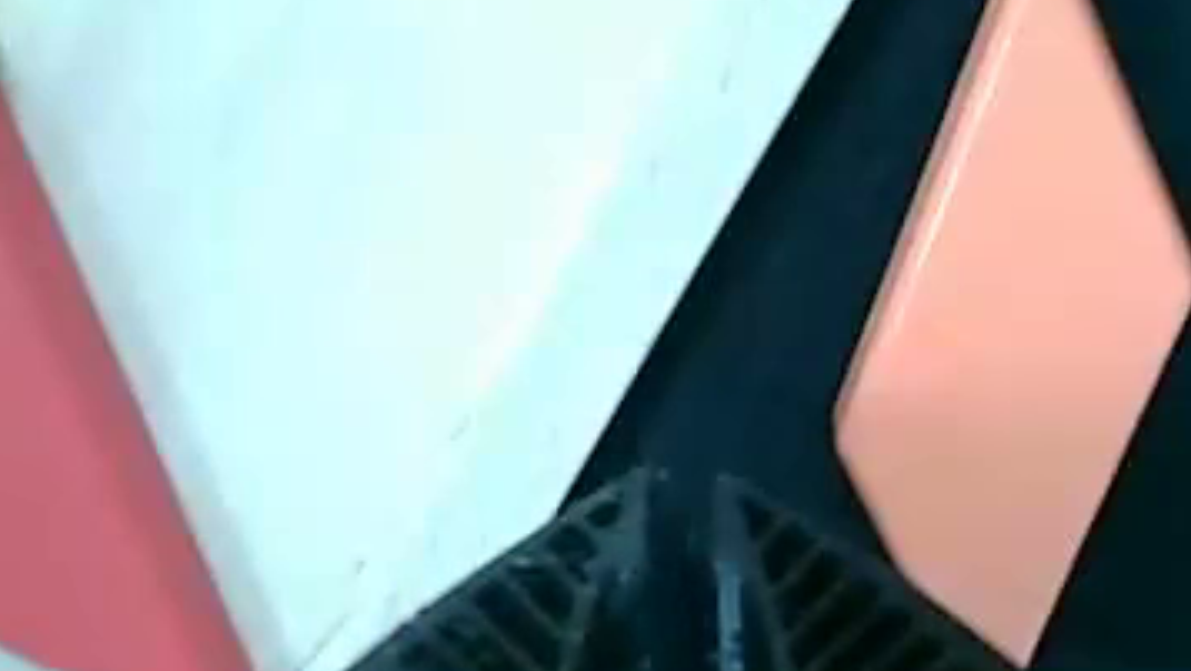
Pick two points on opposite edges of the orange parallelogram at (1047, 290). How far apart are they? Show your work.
Real size ≈ 2.8 cm
Endpoints: (901, 235), (1176, 339)
Size in pixels = √((1176 − 901)² + (339 − 235)²) = 294 px
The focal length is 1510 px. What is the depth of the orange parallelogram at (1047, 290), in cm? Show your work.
Depth = focal length × real size ÷ size in pixels = 1510 × 2.8 ÷ 294 = 14.4 cm
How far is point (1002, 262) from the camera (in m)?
0.141
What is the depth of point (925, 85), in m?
0.139
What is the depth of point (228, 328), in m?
0.146
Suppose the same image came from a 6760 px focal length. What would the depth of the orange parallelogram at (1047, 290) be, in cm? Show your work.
Depth = focal length × real size ÷ size in pixels = 6760 × 2.8 ÷ 294 = 64.4 cm
